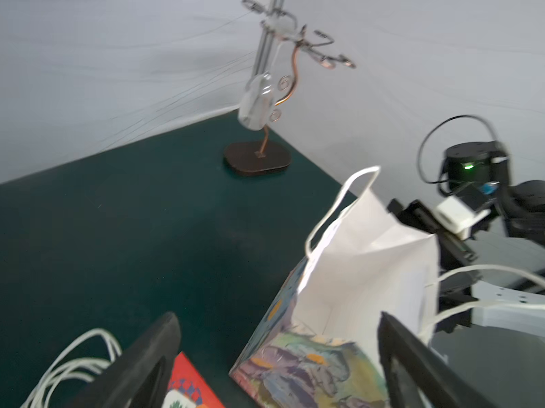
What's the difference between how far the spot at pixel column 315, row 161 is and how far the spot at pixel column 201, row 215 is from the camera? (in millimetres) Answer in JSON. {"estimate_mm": 324}
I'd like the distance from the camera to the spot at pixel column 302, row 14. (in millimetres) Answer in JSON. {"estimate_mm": 652}
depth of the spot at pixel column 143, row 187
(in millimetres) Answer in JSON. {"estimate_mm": 504}
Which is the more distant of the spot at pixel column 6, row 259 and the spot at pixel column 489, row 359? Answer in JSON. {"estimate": "spot at pixel column 489, row 359"}
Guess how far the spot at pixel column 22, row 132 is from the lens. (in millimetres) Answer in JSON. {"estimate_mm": 402}
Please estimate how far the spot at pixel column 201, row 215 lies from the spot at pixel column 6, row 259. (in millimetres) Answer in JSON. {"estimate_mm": 293}
